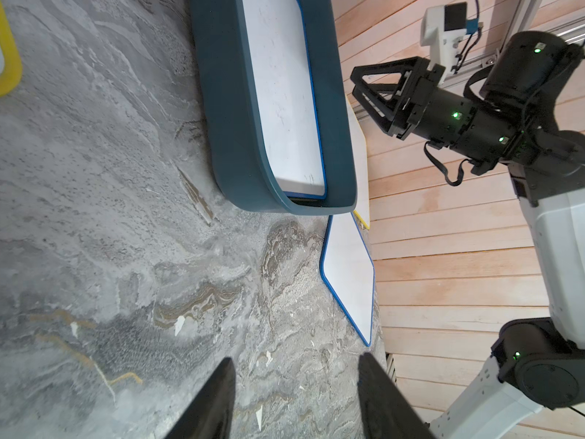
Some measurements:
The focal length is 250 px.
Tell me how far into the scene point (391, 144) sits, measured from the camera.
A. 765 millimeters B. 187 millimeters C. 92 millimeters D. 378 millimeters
A
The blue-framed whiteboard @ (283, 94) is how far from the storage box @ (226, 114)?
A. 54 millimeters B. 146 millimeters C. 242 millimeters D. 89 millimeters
B
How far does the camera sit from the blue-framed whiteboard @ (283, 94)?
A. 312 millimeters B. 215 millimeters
A
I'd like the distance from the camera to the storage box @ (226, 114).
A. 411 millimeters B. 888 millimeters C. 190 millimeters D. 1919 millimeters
C
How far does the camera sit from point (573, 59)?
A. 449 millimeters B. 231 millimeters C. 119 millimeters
B
